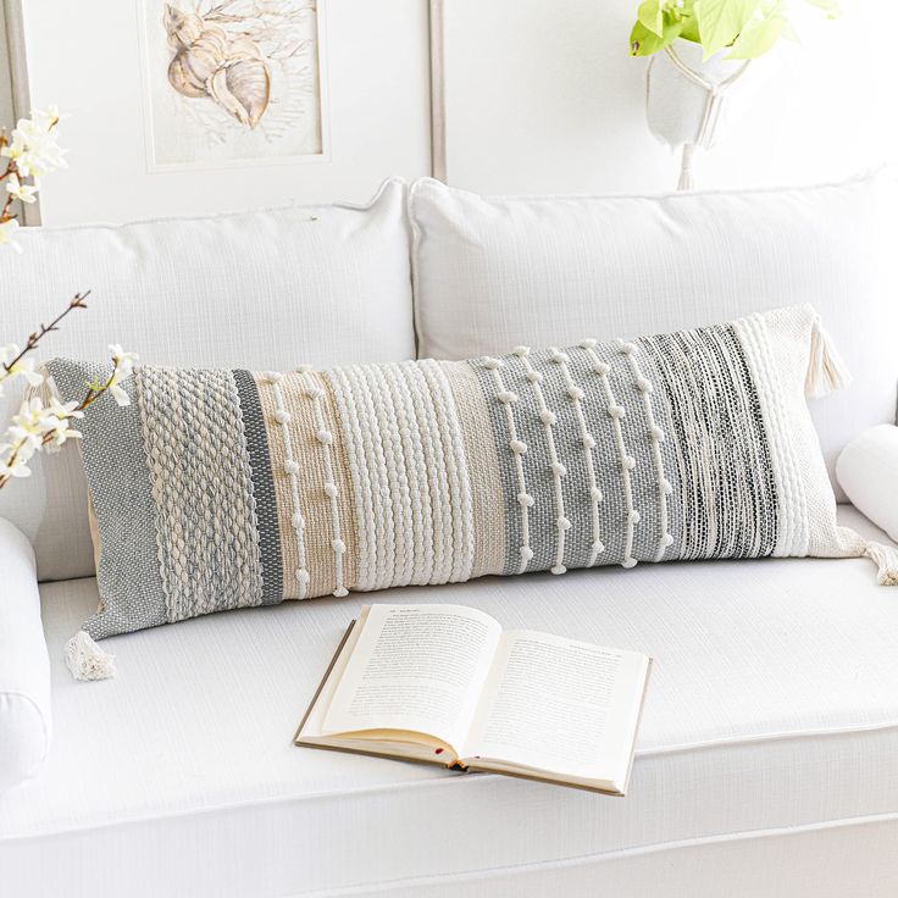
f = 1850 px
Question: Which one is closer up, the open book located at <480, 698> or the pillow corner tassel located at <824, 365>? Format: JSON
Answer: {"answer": "open book"}

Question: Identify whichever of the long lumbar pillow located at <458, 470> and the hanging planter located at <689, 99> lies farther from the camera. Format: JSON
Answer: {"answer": "hanging planter"}

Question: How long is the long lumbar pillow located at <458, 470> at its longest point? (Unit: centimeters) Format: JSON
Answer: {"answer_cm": 78}

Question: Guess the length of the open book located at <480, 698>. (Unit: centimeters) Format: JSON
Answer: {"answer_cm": 31}

